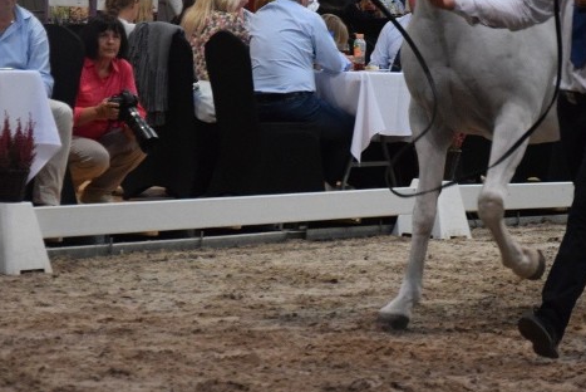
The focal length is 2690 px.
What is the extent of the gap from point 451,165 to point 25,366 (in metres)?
8.49

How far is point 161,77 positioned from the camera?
48.8 ft

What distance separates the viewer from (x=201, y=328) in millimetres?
9696

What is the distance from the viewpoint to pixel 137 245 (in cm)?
1392

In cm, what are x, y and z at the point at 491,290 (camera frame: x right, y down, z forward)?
(88, 42, 1190)

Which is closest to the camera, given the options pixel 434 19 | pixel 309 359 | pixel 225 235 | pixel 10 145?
pixel 309 359

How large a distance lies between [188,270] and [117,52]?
279cm

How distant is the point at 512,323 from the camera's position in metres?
10.4

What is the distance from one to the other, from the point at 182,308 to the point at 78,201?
469 cm

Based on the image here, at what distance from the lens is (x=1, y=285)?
37.5 ft

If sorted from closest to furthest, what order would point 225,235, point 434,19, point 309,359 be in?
point 309,359, point 434,19, point 225,235

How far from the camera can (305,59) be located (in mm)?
15740

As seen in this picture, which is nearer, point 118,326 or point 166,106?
point 118,326

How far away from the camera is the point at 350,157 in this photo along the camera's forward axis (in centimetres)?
1637

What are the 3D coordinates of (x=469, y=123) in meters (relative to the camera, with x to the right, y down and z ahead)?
(0.70, -0.28, 10.56)

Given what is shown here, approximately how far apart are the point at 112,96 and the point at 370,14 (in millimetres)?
9586

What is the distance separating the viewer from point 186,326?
980 centimetres

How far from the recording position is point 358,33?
23.9 meters

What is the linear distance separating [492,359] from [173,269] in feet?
13.3

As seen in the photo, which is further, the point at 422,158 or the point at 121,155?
the point at 121,155

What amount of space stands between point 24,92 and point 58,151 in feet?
1.69

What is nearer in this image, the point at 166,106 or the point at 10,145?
the point at 10,145

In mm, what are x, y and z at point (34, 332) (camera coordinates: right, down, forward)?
(-900, 474, 9390)
